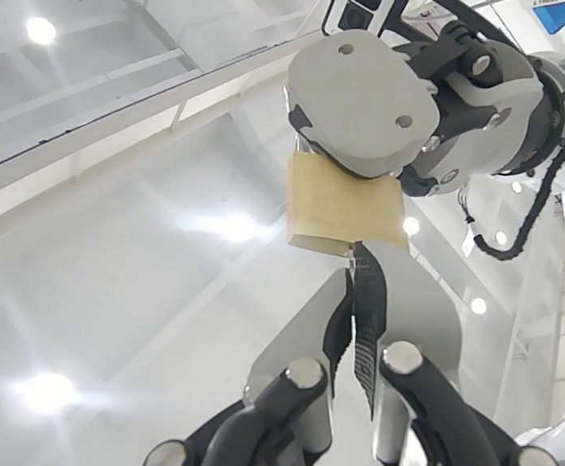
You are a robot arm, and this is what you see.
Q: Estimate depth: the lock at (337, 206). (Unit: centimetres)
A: 14 cm
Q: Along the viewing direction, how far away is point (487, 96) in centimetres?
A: 18 cm
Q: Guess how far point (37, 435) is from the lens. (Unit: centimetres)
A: 223 cm
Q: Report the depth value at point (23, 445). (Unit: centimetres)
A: 218 cm
